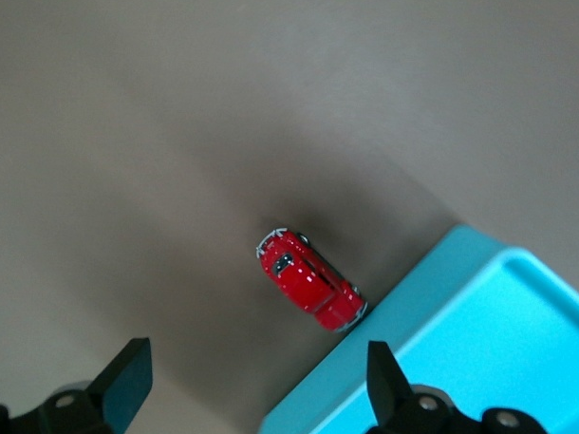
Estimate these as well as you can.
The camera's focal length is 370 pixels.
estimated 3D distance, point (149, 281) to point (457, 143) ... 12 inches
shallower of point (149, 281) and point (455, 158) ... point (455, 158)
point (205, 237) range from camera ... 14 inches
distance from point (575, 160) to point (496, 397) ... 9 inches
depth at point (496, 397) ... 14 inches
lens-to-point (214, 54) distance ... 12 inches
